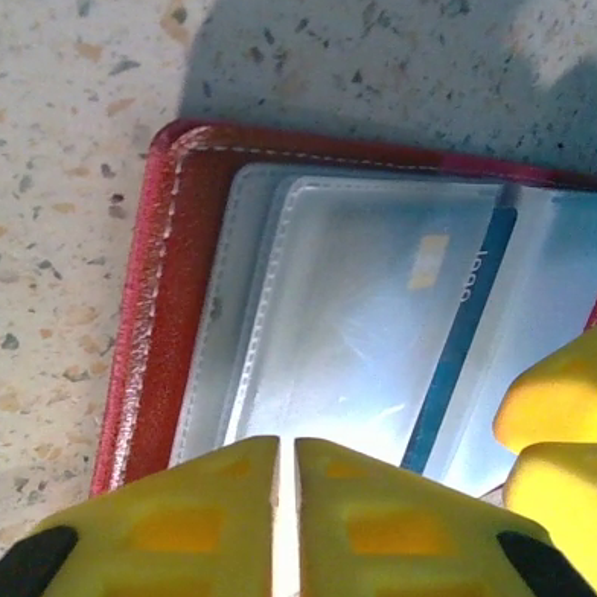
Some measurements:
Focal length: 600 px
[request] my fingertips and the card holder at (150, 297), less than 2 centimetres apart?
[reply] No.
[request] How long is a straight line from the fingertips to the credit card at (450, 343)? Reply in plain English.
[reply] Distance from the fingertips to the credit card at (450, 343): 5.4 centimetres.
